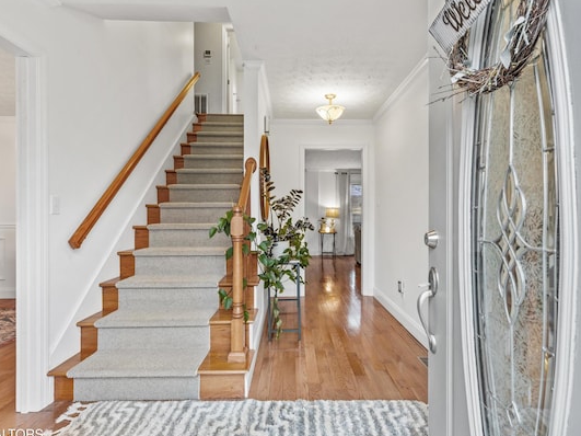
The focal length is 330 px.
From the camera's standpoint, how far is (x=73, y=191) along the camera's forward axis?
2.16 meters

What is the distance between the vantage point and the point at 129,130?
291 centimetres

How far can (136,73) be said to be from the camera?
9.95 feet

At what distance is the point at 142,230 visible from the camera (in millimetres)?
2897

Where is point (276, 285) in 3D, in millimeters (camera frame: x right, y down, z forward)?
(-112, 532, 2632)

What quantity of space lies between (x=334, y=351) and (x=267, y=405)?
905 millimetres

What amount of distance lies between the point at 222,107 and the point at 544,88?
5.53 m

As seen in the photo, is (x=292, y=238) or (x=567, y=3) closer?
(x=567, y=3)

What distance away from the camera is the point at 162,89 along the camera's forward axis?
3.65 m

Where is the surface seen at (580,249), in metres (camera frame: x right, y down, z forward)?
(0.36, 0.04, 0.42)

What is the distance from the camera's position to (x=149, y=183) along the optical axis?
322 cm

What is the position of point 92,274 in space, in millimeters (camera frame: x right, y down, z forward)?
(-1389, 397, 2358)

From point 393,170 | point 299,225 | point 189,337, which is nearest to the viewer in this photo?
point 189,337

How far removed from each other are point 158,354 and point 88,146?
1.48m

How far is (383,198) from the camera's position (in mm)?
4045

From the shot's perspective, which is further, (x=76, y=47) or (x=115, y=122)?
(x=115, y=122)

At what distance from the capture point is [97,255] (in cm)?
243

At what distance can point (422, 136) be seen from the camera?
2.85 metres

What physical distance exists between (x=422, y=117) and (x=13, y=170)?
5001 millimetres

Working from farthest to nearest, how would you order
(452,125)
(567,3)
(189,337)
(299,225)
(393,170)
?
1. (393,170)
2. (299,225)
3. (189,337)
4. (452,125)
5. (567,3)

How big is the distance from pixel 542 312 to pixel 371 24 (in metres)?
2.23

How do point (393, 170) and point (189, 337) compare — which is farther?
point (393, 170)

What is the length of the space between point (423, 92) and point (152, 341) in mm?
2833
